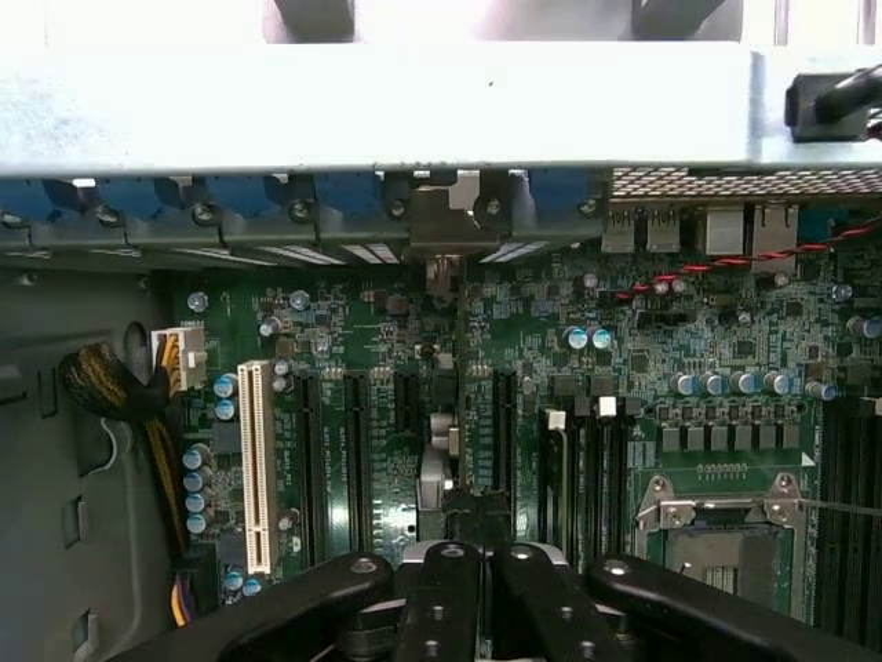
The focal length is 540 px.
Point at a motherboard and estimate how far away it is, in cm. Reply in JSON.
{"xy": [644, 421], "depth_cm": 23.1}
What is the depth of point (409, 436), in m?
0.228
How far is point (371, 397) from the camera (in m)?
0.227
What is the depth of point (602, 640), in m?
0.074
